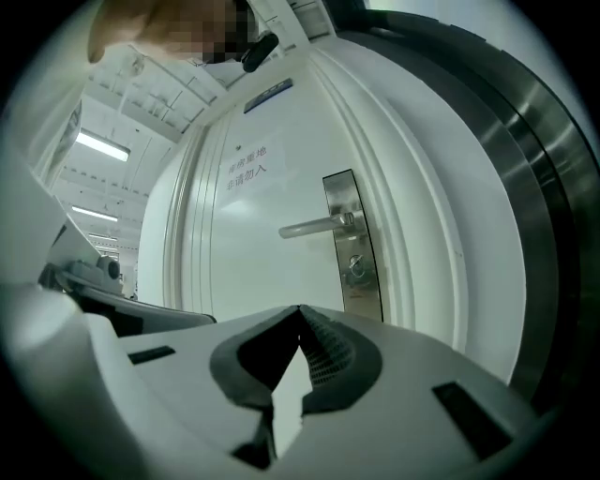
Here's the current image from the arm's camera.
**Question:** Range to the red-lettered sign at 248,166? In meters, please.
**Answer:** Maybe 0.444 m.

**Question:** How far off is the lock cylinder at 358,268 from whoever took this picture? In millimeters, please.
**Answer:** I'd estimate 241 mm.

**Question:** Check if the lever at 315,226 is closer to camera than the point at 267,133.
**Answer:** yes

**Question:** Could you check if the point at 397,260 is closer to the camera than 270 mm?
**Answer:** yes

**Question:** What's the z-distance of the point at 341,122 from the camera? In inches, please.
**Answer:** I'd estimate 11.7 in.

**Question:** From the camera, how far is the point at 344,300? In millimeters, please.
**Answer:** Close to 244 mm.

